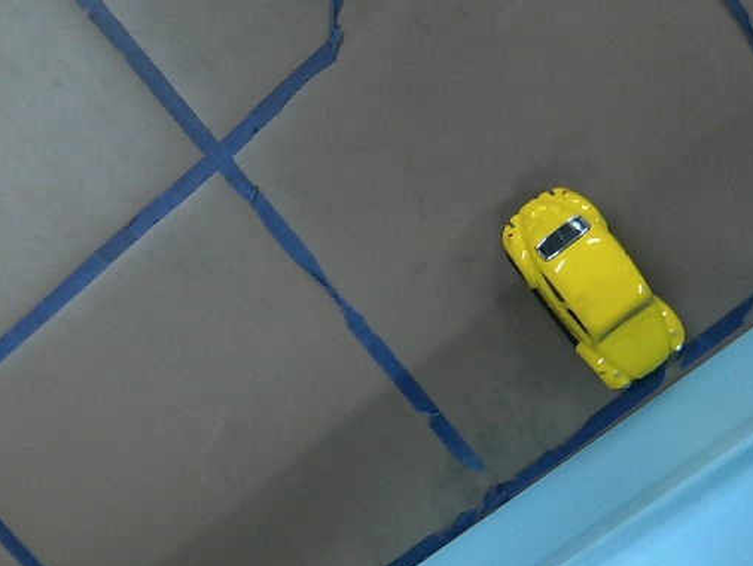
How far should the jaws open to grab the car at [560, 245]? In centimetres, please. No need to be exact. 5 centimetres
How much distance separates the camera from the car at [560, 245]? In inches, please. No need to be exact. 13 inches
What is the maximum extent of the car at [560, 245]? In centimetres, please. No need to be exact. 11 centimetres
